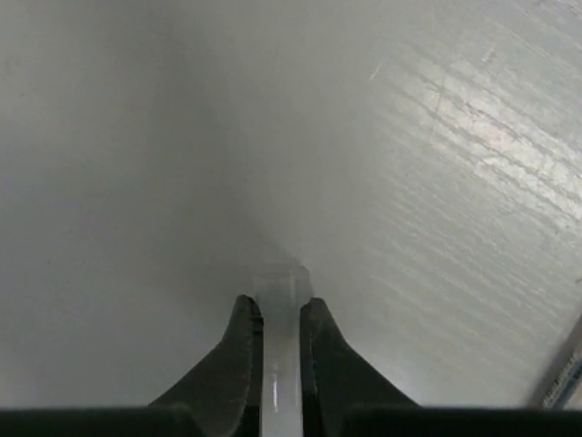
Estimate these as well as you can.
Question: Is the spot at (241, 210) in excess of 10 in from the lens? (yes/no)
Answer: No

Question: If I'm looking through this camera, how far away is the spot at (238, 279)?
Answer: 0.152 m

